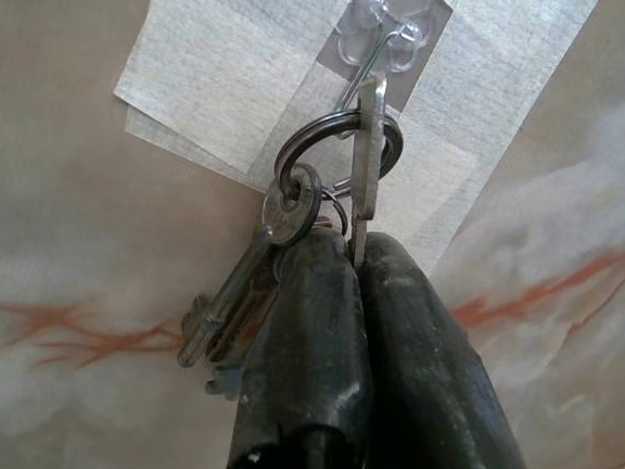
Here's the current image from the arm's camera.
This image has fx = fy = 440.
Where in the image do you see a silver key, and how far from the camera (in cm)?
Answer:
[370, 144], 9.2 centimetres
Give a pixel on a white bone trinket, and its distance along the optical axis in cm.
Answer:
I don't see a white bone trinket.
